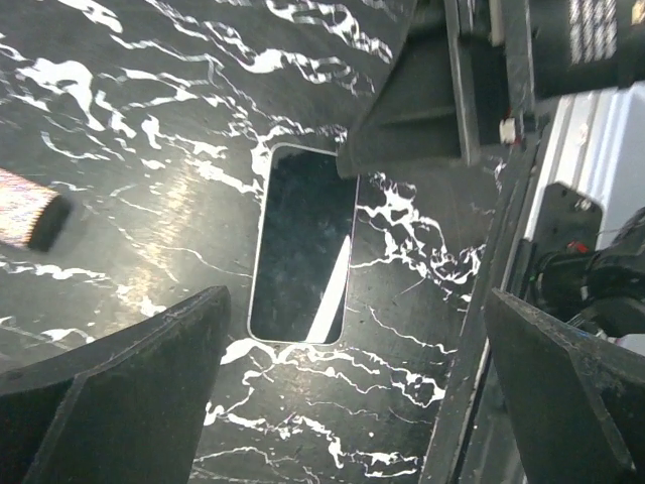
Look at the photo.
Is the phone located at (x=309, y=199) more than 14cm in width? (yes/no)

No

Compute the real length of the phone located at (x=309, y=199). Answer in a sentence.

The longest side of the phone located at (x=309, y=199) is approximately 14.7cm.

